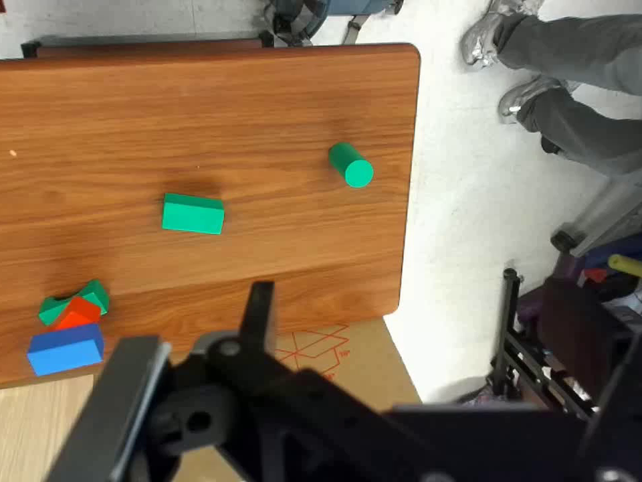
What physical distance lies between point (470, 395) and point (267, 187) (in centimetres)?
184.8

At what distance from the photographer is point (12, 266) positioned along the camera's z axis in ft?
1.666

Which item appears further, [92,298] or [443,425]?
[92,298]

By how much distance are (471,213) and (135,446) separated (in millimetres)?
1642

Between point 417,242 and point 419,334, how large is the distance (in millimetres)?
407

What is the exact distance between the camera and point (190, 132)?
485 millimetres

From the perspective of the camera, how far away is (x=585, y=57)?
1.034 meters

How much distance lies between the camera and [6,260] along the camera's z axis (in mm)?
503

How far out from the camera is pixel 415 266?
1.681 metres

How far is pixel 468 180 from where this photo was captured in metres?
1.568

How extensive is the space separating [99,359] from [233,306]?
0.533 feet

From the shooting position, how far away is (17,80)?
43.0cm

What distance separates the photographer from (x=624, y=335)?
0.126 m

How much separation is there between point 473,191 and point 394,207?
1091 mm

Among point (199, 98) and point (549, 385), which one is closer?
point (199, 98)

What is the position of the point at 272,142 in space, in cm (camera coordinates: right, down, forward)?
(-5.0, -10.2, 51.0)

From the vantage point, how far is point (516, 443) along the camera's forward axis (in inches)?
3.40

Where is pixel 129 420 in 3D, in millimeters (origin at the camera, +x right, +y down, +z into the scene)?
(-34, 32, 89)

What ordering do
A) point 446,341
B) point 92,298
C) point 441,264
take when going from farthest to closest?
point 446,341
point 441,264
point 92,298

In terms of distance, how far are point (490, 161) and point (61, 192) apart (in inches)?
53.03

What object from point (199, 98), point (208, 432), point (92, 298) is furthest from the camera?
point (92, 298)

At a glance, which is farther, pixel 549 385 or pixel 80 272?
pixel 549 385

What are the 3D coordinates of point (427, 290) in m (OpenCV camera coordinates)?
(0.382, 0.179, 1.748)
